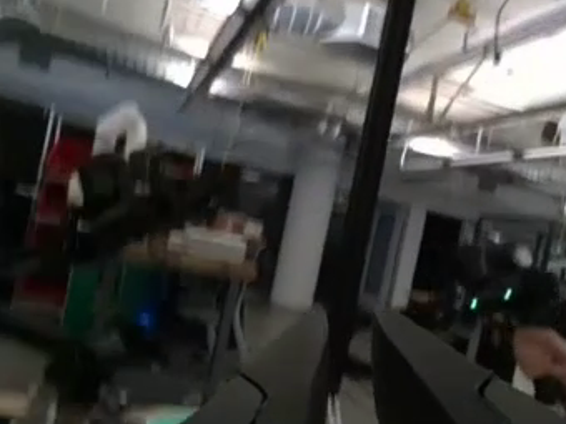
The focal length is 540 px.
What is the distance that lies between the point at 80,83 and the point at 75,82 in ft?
0.139

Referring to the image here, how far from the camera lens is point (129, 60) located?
15.365 ft

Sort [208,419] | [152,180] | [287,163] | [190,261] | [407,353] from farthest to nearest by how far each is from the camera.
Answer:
[287,163] → [190,261] → [152,180] → [407,353] → [208,419]

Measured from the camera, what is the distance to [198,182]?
708 mm

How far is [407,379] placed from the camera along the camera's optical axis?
3.17 inches

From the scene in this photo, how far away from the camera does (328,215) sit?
5288 millimetres

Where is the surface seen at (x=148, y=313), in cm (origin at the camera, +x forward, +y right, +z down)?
(303.2, -74.7, 57.2)

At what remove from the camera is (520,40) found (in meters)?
3.263

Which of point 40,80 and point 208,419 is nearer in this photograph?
point 208,419

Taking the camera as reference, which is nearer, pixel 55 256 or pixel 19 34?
pixel 55 256

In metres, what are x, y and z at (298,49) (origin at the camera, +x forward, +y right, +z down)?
(4.419, 0.134, -1.307)

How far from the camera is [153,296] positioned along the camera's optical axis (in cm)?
304.6

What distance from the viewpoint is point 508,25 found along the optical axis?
10.535ft

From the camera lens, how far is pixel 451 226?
5.031 meters

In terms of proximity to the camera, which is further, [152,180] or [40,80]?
[40,80]

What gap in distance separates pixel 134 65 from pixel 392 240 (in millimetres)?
2753

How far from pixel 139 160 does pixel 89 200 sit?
0.089 metres

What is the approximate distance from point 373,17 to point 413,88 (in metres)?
0.968

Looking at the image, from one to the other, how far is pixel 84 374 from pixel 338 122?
4776mm

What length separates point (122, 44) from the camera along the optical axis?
4519 mm

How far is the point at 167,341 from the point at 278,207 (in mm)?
2428

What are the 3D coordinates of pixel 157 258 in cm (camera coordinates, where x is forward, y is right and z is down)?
(265.1, -60.8, 23.0)

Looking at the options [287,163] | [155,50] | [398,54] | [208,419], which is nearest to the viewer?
[208,419]
